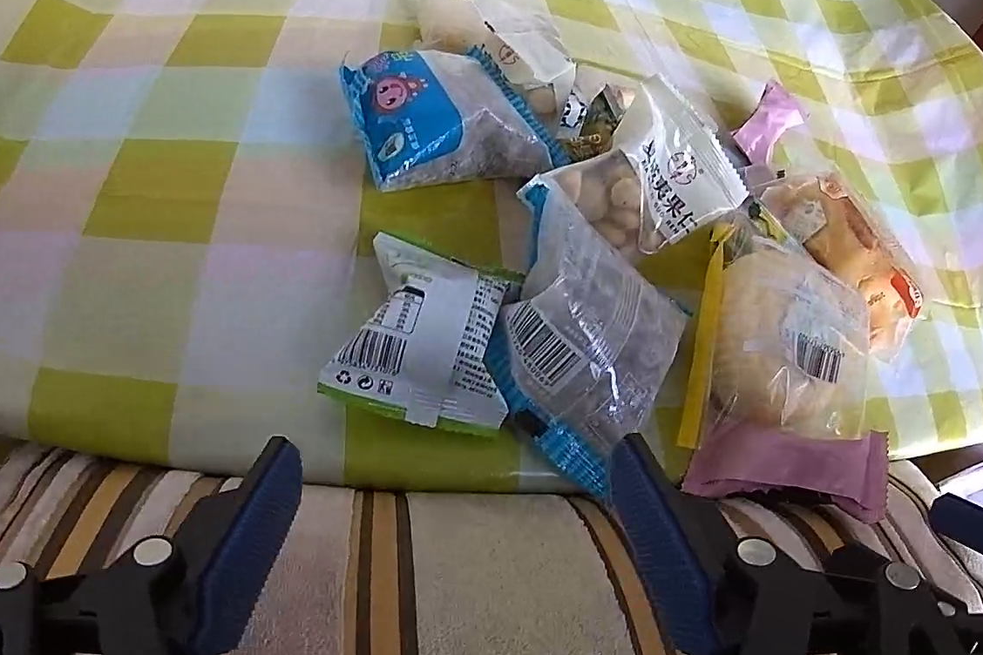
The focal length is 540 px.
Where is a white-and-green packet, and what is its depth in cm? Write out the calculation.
Position in the image: (421, 340)
Endpoints: (402, 420), (462, 266)
Size in the image = sqrt((462 - 402)**2 + (420 - 266)**2) = 165 px
True size ~ 5.2 cm
Distance from the camera = focal length * true size / size in the image = 540 * 5.2 / 165 = 17.0 cm
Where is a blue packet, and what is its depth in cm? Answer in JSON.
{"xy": [421, 122], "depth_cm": 18.5}
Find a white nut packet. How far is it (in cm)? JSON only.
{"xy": [666, 174], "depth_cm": 19.9}
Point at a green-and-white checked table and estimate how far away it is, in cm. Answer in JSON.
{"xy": [107, 77], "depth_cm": 21.5}
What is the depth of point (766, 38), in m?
0.402
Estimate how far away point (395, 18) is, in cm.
28.4
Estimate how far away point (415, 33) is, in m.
0.279
